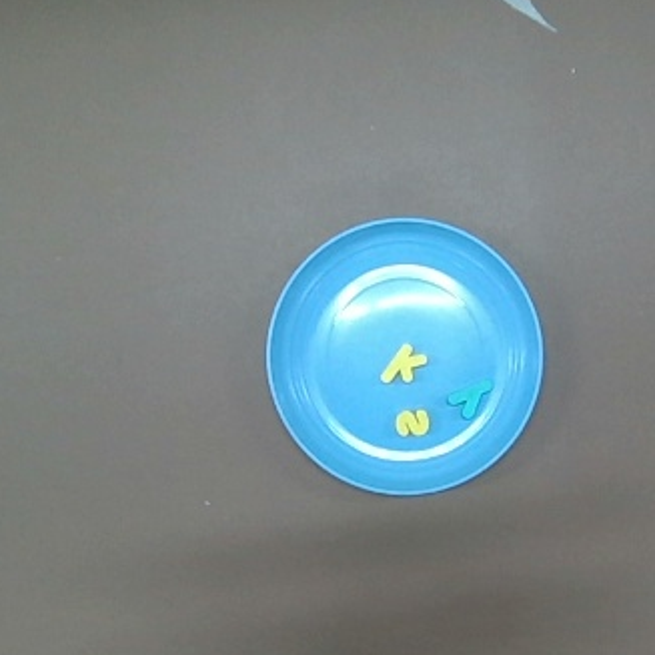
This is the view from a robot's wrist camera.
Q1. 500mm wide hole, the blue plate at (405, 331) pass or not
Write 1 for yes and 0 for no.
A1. 1

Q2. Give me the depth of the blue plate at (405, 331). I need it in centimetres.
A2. The blue plate at (405, 331) has a depth from the camera of 56.9cm.

